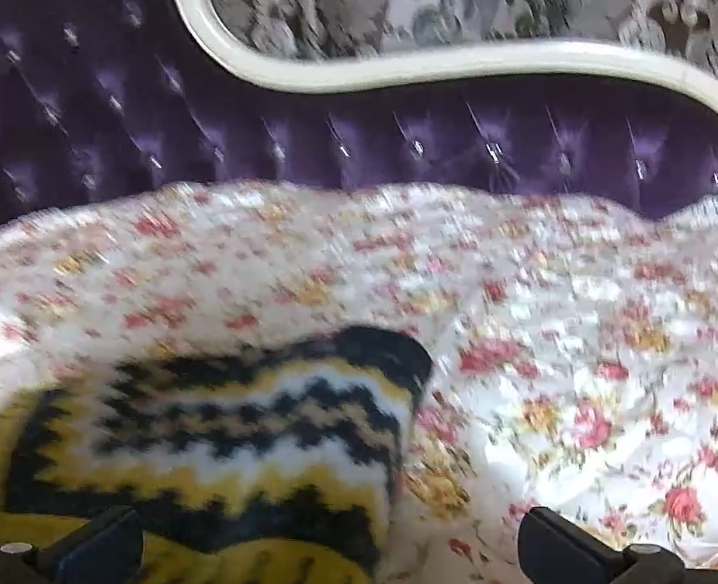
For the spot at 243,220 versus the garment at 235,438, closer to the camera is the garment at 235,438.
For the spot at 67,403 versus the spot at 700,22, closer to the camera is the spot at 67,403.
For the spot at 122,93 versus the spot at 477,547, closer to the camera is the spot at 477,547.
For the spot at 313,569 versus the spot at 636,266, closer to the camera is the spot at 313,569.
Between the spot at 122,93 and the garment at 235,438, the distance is seventy centimetres.
